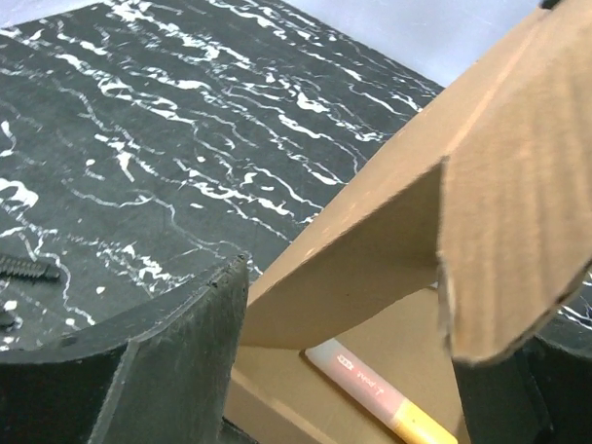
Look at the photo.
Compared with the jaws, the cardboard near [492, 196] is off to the right.
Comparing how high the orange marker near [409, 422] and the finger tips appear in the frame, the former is lower.
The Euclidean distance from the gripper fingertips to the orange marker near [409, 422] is 17.8 cm.
